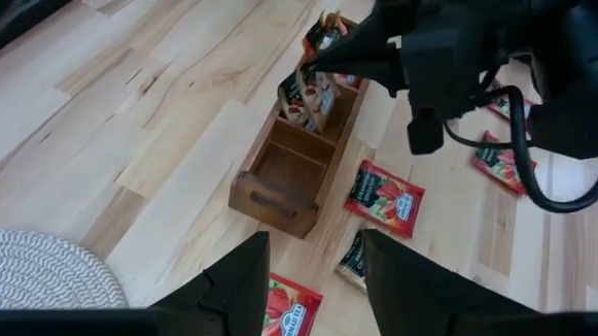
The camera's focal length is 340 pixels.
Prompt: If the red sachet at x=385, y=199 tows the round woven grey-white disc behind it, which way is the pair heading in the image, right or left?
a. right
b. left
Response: a

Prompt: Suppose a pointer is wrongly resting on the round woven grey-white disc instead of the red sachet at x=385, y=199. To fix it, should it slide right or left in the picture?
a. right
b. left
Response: a

